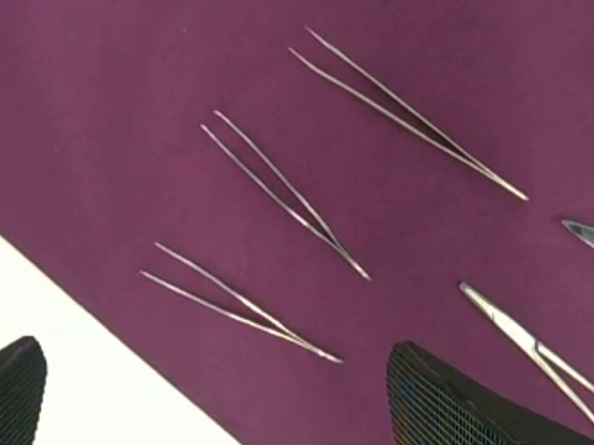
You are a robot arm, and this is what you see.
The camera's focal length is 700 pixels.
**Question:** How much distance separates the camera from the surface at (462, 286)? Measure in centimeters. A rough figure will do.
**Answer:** 32 centimeters

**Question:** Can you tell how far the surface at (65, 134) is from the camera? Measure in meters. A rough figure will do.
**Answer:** 0.31 meters

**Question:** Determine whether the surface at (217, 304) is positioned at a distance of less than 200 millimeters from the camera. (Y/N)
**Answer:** N

